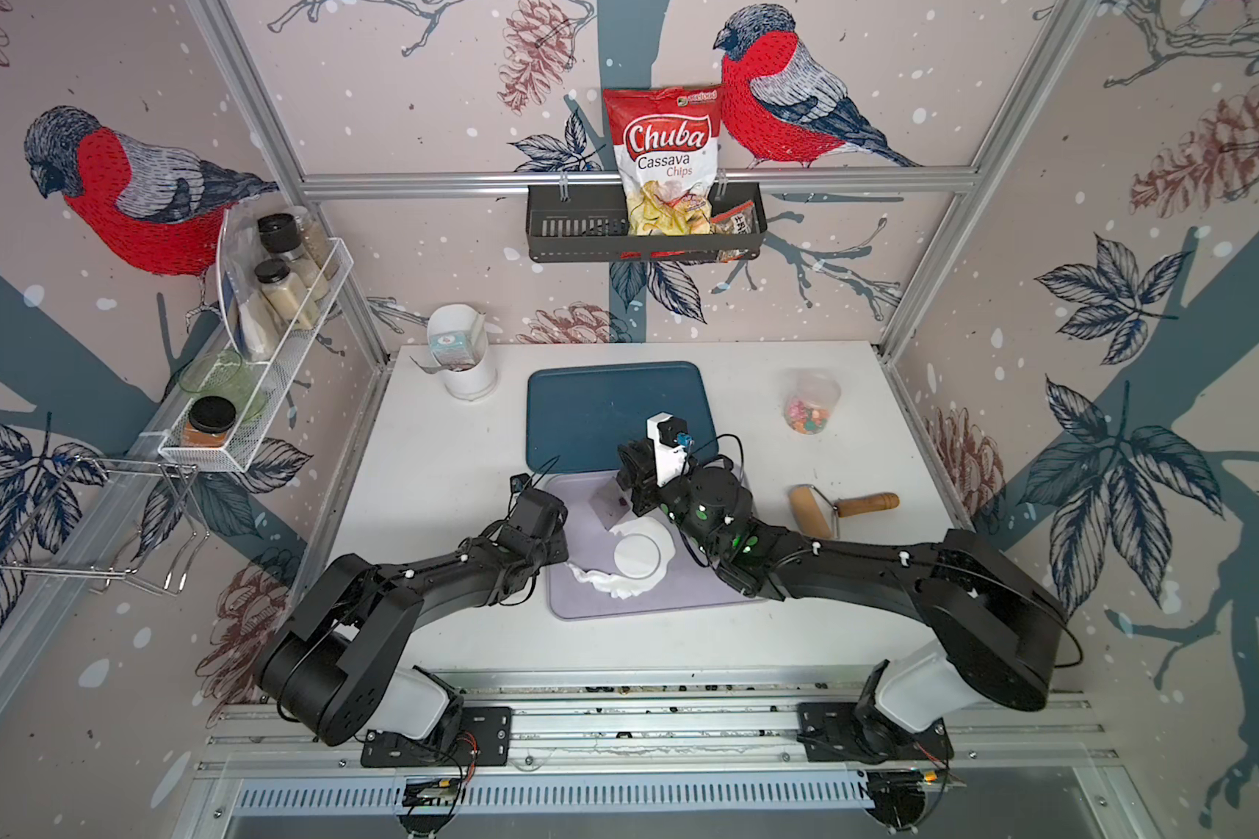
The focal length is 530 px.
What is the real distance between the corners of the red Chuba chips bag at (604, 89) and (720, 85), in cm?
17.3
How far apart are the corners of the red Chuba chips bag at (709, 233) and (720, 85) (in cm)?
21.2
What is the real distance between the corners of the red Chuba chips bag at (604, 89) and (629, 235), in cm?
21.8
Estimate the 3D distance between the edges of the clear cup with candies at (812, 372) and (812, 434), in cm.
12.9
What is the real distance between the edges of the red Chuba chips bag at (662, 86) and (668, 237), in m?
0.217
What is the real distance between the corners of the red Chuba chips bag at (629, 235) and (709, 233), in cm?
13.4
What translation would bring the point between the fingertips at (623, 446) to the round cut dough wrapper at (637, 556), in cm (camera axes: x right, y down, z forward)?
2.7, 19.9, 11.2
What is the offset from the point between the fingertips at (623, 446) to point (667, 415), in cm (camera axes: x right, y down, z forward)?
5.5, -5.0, -10.0
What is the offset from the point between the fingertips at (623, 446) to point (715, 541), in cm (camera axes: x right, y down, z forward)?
10.8, 10.2, -14.7
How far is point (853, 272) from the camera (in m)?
1.148
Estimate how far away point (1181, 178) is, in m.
0.630
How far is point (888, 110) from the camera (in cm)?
89.0
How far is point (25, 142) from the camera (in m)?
0.538
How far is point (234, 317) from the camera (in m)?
0.690
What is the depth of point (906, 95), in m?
0.865
